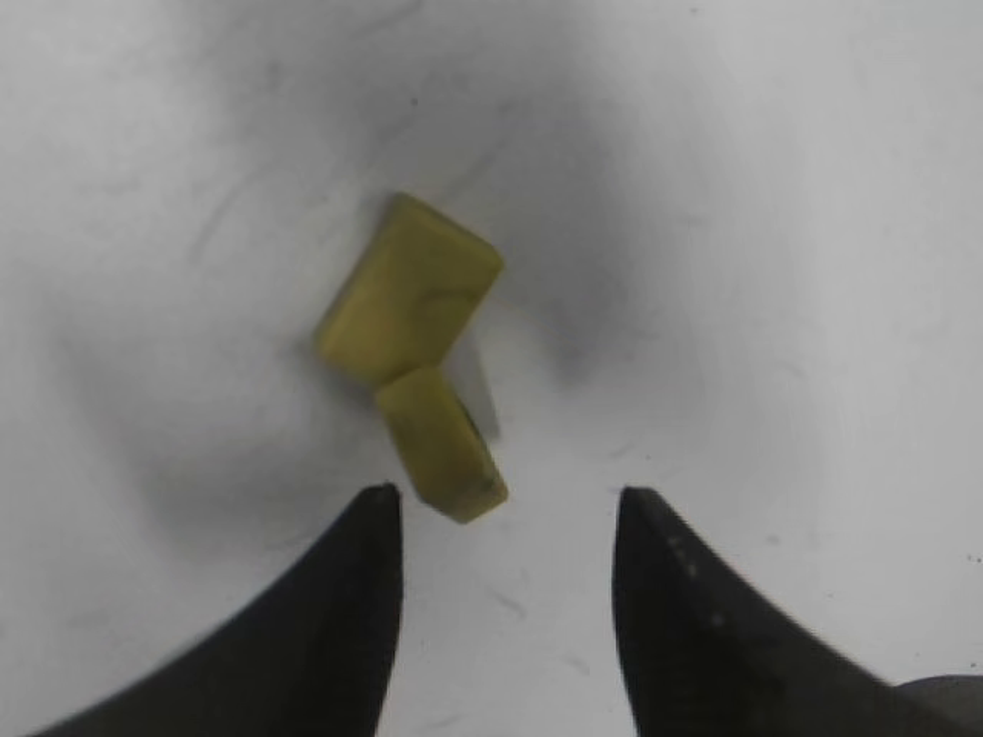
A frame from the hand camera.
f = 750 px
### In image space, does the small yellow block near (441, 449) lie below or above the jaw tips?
above

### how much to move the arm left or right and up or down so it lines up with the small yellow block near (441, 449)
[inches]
left 0.4, then up 0.5

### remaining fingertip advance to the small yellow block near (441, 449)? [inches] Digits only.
0.5

